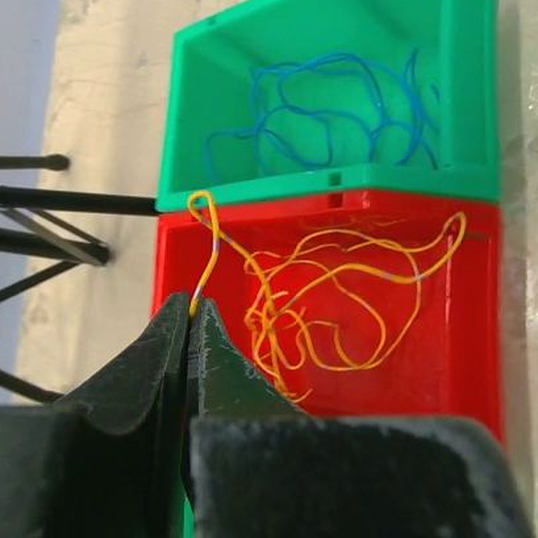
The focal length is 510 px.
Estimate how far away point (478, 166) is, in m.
0.230
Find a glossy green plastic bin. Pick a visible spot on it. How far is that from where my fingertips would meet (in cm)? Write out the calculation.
Where the fingertips would meet: at (191, 311), depth ≈ 14.8 cm
Glossy green plastic bin: at (388, 1), depth ≈ 26.6 cm
Forward = object depth - fingertip depth = 26.6 - 14.8 = 11.8 cm
Right of the fingertips ≈ 9.6 cm
Down from the fingertips ≈ -14.2 cm
Total distance = sqrt(forward^2 + right^2 + down^2) = sqrt(11.8^2 + 9.6^2 + (-14.2)^2) = 20.8 cm
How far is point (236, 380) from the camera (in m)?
0.089
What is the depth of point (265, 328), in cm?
33.3
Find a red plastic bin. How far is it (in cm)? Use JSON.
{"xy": [441, 372], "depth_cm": 22.2}
